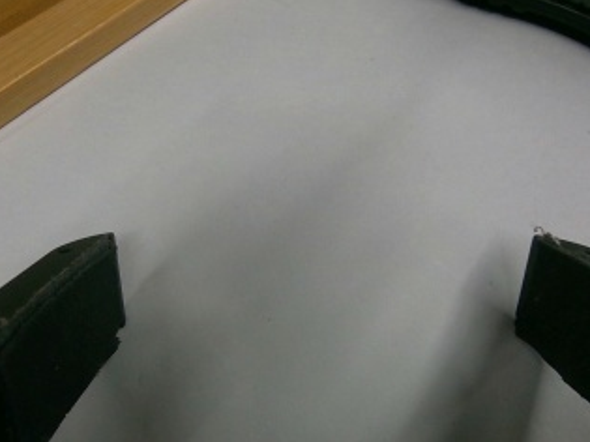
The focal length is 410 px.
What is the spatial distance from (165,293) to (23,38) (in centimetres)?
9.4

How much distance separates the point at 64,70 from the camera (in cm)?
12.6

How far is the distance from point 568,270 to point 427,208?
43mm

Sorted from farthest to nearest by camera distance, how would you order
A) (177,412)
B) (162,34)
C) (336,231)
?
1. (162,34)
2. (336,231)
3. (177,412)

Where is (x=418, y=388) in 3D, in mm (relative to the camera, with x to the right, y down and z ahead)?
(29, 39, 95)

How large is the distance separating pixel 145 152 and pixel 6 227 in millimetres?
42

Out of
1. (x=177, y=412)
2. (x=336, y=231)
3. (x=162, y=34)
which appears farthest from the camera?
(x=162, y=34)

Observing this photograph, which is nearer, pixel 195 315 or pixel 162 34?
pixel 195 315

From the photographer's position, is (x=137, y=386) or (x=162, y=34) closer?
(x=137, y=386)

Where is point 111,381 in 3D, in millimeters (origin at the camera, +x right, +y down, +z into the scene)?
(-42, 37, 91)

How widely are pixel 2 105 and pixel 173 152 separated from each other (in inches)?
2.06

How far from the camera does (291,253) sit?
108mm

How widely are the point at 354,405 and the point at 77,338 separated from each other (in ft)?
0.20

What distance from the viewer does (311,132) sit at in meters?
0.12

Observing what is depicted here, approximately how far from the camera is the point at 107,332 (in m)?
0.08

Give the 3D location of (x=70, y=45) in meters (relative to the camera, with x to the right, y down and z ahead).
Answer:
(-0.070, -0.054, 0.123)

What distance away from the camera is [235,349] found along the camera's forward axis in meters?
0.10

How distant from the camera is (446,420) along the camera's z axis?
0.09 m

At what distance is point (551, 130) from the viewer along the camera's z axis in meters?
0.13

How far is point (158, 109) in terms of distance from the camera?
0.13 m

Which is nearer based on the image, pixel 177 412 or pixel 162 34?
pixel 177 412

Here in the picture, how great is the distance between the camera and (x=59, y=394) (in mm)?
64

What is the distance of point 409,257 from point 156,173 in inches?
2.93
